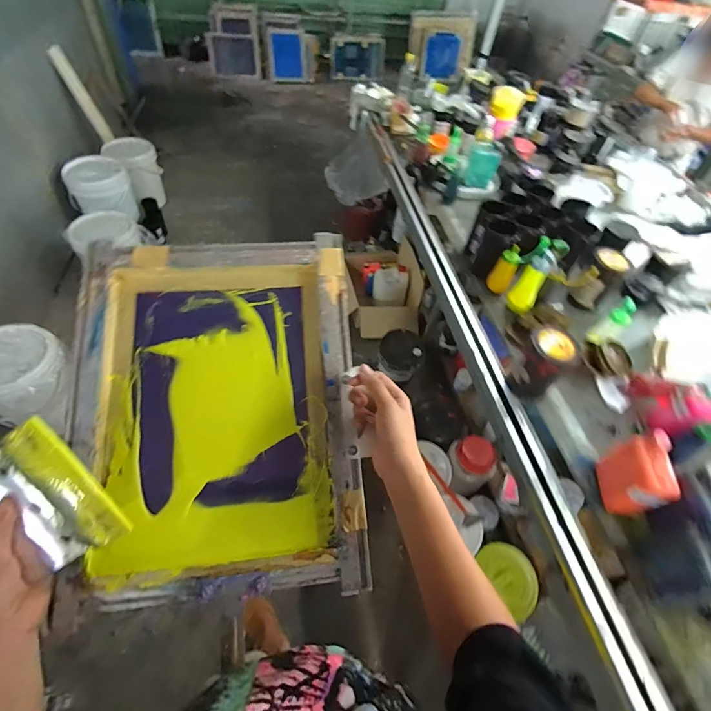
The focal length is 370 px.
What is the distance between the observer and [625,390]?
1.013 meters

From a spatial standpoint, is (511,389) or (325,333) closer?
(325,333)

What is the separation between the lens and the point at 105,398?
0.514 meters

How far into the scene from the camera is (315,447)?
0.529m

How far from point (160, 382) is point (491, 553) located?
1.244 metres

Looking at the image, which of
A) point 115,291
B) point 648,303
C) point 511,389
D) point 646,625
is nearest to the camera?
point 115,291

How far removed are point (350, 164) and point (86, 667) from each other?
241.5 cm

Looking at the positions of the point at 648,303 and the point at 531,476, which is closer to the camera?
the point at 531,476

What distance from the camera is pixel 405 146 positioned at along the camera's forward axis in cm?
180.3

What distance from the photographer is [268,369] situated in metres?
0.554

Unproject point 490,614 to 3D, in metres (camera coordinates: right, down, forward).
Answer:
(0.136, 0.262, 0.380)

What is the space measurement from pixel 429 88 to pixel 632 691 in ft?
8.487

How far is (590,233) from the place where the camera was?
3.980 feet

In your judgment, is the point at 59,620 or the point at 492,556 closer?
the point at 59,620

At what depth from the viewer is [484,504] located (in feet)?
4.957

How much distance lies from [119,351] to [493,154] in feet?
5.057

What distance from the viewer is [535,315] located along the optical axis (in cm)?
110.4

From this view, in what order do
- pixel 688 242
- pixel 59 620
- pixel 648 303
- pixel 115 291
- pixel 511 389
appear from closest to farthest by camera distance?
pixel 59 620, pixel 115 291, pixel 511 389, pixel 648 303, pixel 688 242

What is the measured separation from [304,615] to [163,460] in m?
1.080

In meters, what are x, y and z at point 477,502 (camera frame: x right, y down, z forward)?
(0.503, 0.603, 1.540)

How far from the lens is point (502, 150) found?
5.006 feet

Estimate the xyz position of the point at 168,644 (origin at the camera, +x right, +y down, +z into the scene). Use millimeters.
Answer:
(-624, 961, 1247)

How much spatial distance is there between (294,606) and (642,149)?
2.714 m
